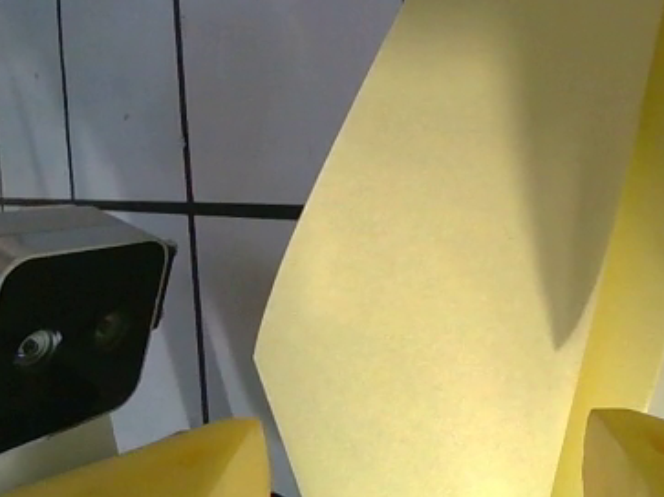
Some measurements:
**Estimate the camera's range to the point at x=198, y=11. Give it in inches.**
It's roughly 8.3 inches from the lens.

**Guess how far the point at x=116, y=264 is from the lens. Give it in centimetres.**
15.6 centimetres or so.

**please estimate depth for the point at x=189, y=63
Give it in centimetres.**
Its depth is about 21.8 centimetres.

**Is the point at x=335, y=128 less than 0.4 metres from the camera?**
yes

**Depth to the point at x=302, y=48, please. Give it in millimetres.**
I'd estimate 174 millimetres.

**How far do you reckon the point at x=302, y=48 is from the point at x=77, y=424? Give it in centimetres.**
approx 9.9 centimetres

